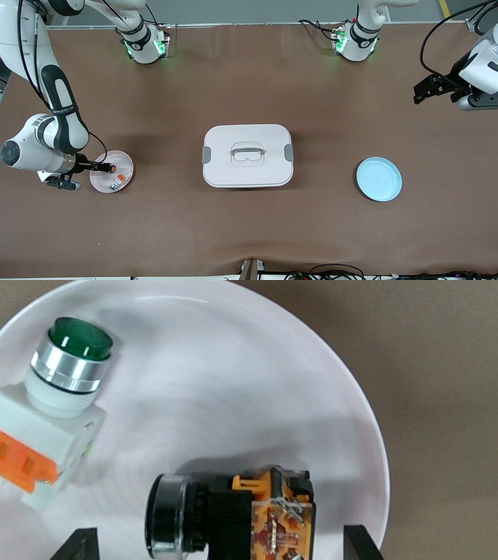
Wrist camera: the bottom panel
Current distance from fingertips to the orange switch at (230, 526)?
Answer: approx. 0.2 inches
